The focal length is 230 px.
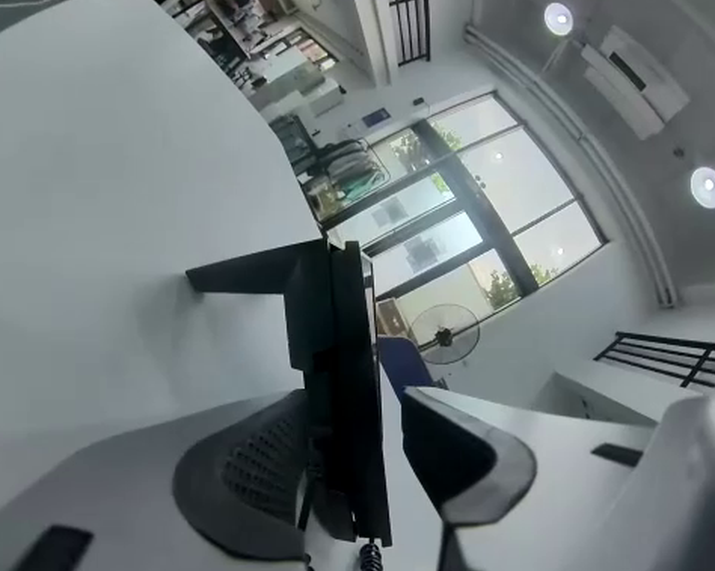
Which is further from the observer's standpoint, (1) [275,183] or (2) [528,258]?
(2) [528,258]

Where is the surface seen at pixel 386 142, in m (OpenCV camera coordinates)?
(0.519, -2.547, 3.612)

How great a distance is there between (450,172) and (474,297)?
80.96 inches

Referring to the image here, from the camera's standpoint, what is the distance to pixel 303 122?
138.77 inches

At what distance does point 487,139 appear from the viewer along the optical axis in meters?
3.250

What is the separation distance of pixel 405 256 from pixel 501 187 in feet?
6.541

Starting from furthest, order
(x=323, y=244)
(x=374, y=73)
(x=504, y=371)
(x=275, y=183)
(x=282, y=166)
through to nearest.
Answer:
(x=374, y=73)
(x=504, y=371)
(x=282, y=166)
(x=275, y=183)
(x=323, y=244)

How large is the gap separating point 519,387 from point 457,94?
194.14 inches

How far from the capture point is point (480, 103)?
3.347 meters

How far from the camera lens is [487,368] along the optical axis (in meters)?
2.733

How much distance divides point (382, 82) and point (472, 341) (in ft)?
15.479

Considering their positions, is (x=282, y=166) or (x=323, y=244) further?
(x=282, y=166)

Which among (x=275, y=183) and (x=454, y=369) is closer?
(x=275, y=183)

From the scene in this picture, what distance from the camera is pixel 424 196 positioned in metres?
3.439

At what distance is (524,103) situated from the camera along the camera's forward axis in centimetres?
291.7

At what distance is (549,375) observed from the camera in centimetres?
250.5

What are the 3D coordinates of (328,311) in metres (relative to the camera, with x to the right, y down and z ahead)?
(-0.013, 0.011, 0.098)

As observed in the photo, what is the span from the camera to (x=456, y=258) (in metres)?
3.247

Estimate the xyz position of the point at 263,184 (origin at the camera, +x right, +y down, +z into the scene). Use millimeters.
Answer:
(-165, -176, 362)

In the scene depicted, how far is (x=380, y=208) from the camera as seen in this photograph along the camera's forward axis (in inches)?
140.16

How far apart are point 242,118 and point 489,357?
338.8cm

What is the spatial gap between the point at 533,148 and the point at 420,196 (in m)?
2.386

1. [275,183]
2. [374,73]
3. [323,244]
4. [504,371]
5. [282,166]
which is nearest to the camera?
[323,244]
